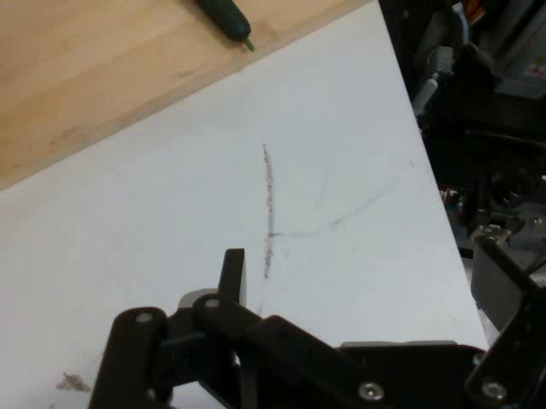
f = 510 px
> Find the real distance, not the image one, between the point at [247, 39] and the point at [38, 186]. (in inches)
Roughly 7.3 inches
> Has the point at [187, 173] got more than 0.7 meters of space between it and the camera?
Nope
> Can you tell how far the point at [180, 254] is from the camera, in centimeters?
Roughly 34.8 centimeters
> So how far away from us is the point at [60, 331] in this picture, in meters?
Roughly 0.328 meters
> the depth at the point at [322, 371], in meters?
Roughly 0.100 meters
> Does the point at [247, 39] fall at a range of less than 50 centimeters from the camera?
Yep
